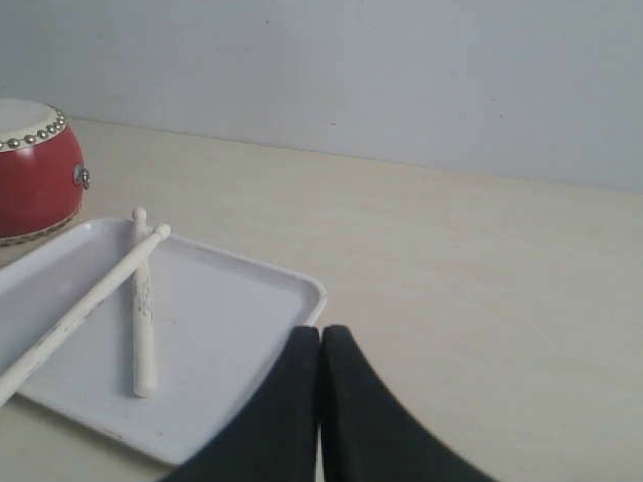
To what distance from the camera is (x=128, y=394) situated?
0.338 metres

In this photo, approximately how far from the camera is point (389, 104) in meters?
0.640

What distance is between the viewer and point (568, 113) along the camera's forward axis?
0.598 metres

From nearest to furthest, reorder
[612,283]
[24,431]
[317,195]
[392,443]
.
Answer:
[392,443]
[24,431]
[612,283]
[317,195]

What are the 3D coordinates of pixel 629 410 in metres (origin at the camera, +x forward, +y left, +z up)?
(0.354, -0.209, -0.115)

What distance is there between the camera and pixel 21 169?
44.0 cm

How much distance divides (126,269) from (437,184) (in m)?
0.389

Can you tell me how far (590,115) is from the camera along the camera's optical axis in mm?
593

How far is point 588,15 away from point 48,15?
0.678 meters

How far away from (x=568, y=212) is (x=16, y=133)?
571mm

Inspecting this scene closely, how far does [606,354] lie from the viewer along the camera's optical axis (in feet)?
1.307

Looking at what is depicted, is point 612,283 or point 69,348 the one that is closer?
point 69,348

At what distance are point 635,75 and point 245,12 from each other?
45.3cm

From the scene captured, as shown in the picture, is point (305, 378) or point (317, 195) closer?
point (305, 378)

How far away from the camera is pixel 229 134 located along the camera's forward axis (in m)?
0.718

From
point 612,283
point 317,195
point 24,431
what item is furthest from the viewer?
point 317,195

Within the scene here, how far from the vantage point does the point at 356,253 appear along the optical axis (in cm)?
49.3

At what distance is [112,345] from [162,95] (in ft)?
1.469

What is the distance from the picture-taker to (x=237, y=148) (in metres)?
0.692

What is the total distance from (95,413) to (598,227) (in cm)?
52.0

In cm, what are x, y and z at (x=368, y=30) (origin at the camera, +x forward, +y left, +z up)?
(59.5, -5.6, 25.0)

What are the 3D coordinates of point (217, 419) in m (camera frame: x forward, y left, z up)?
(0.326, 0.066, -0.113)

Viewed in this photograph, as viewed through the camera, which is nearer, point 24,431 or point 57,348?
point 24,431
